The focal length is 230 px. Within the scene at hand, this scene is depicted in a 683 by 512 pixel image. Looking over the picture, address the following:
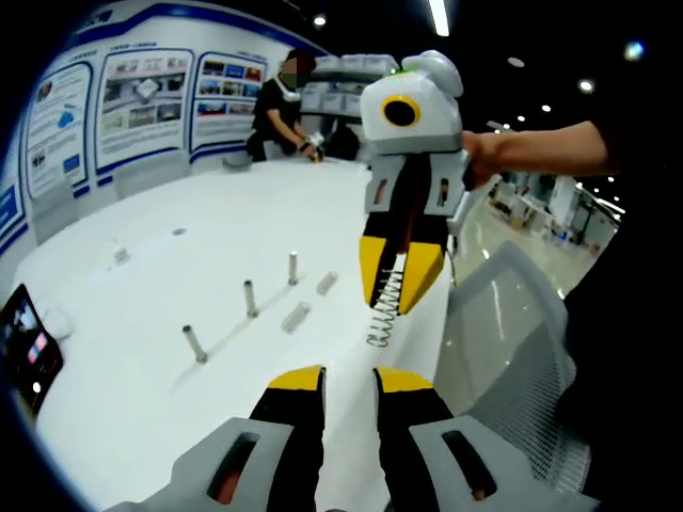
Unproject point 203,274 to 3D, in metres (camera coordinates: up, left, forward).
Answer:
(-0.023, 0.245, 0.336)

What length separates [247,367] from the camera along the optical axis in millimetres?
222

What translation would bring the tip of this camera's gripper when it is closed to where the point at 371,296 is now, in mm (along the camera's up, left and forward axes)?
(36, -14, 29)

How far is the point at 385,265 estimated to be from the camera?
15.2 cm

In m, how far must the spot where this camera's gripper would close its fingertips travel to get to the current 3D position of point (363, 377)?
0.147

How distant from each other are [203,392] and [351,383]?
6.64 inches

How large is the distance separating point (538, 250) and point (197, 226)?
16.252 ft

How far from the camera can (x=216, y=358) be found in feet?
0.718

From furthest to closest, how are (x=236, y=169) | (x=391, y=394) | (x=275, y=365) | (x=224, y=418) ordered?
(x=236, y=169) > (x=275, y=365) > (x=224, y=418) > (x=391, y=394)

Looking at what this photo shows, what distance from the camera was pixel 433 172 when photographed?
150 millimetres

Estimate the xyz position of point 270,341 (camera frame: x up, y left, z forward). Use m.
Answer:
(-0.101, 0.093, 0.260)

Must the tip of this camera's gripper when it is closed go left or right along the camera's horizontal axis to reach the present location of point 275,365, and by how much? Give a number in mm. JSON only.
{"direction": "left", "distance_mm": 84}

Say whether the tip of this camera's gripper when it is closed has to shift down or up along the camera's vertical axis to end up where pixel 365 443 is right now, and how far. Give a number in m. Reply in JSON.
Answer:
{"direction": "down", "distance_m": 0.121}

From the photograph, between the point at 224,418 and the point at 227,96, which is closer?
the point at 224,418

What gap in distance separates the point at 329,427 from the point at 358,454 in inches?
1.65

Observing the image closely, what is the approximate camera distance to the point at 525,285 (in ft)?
0.838

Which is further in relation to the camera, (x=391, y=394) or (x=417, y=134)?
(x=417, y=134)

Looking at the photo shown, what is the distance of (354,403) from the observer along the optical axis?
208 millimetres

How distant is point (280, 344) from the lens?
26.1 centimetres

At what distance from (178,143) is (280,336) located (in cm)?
225.5

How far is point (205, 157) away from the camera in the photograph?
6.041 ft

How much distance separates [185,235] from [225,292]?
0.809 feet

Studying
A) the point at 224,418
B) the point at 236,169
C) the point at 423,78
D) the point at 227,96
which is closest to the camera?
the point at 423,78

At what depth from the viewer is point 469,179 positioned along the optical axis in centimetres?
14.6

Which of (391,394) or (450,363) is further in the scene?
(450,363)

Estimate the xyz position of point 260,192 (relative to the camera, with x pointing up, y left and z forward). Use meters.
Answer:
(0.246, 0.300, 0.743)

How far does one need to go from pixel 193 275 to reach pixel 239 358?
0.193m
